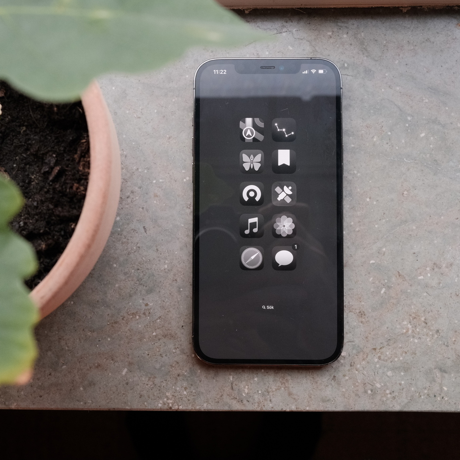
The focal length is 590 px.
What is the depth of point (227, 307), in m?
0.31
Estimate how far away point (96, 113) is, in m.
0.23
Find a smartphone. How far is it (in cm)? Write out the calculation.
Location: (268, 211)
Edge pixels: (268, 60), (268, 364)
Apparent span = 364 - 60 = 304 px
Physical span ≈ 16.0 cm
Depth = focal length · physical span / apparent span = 590 · 16.0 / 304 = 31.1 cm
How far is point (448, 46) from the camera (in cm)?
31.6
